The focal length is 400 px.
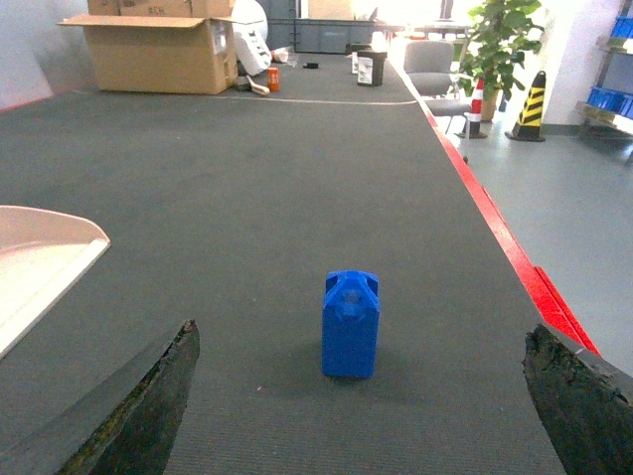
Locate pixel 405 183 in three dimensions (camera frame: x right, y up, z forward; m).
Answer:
(0.174, 0.105, 0.769)

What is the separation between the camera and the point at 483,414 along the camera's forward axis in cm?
31.5

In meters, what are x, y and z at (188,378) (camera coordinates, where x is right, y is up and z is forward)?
(-0.030, -0.033, 0.093)

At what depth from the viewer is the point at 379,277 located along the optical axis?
486 mm

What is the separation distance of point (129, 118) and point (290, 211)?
791 millimetres

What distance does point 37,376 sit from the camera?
0.35 m

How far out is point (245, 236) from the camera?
578 millimetres

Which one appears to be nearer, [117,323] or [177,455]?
[177,455]

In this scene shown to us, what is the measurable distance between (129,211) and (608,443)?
26.85 inches

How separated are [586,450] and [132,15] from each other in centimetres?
173.0

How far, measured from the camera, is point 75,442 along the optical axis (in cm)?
6.1

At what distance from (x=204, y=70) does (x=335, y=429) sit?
4.701ft

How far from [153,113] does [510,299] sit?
1.16 m

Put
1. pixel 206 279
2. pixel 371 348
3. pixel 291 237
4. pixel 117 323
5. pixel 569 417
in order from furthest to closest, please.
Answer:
pixel 291 237 > pixel 206 279 > pixel 117 323 > pixel 371 348 > pixel 569 417

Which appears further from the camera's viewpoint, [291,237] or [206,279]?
[291,237]

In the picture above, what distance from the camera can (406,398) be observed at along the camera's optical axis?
0.33 meters

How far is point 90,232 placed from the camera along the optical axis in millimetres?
539

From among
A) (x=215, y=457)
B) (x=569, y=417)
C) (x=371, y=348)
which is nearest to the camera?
(x=569, y=417)

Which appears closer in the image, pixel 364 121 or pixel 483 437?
pixel 483 437

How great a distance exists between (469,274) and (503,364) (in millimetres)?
151

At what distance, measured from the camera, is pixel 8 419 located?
0.32 meters

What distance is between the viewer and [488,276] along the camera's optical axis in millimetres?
490

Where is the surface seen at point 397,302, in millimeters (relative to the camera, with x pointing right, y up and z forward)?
(92, -73, 443)
